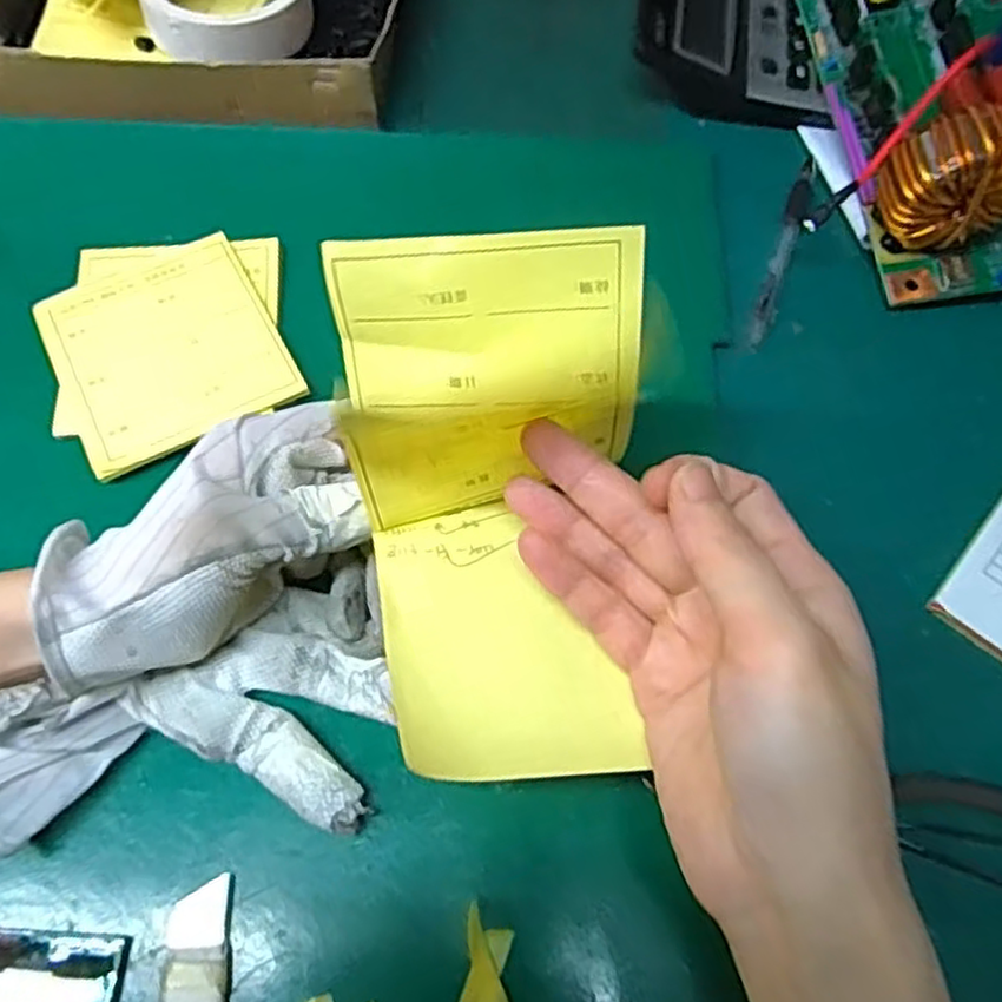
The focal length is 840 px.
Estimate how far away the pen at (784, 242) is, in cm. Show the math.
Opposite edges: (812, 158), (751, 349)
Physical size across the view ≈ 10.0 cm
Size in the image = √((812 − 751)² + (349 − 158)²) = 201 px
Depth = focal length × physical size / size in the image = 840 × 10.0 / 201 = 41.8 cm
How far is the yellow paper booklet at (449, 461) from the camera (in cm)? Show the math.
Opposite edges: (482, 234), (507, 781)
Physical size across the view ≈ 17.5 cm
Size in the image = √((507 − 482)² + (781 − 234)²) = 548 px
Depth = focal length × physical size / size in the image = 840 × 17.5 / 548 = 26.8 cm
